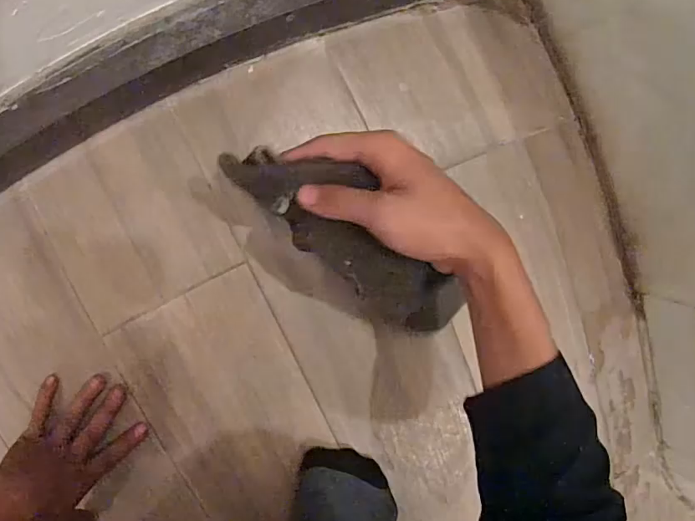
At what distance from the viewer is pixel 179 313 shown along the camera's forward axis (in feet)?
1.43

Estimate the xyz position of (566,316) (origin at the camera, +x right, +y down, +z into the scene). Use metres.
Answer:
(0.244, 0.055, 0.534)

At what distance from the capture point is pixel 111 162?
414 millimetres

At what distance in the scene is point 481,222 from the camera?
0.31 m

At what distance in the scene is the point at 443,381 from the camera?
1.632 feet

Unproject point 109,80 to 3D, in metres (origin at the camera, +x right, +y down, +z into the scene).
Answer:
(-0.171, -0.140, 0.339)

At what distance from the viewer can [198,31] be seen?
34.9cm

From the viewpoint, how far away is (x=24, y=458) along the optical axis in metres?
0.34

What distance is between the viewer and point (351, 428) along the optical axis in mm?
480

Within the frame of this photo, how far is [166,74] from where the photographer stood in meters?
0.38

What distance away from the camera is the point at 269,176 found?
336 mm
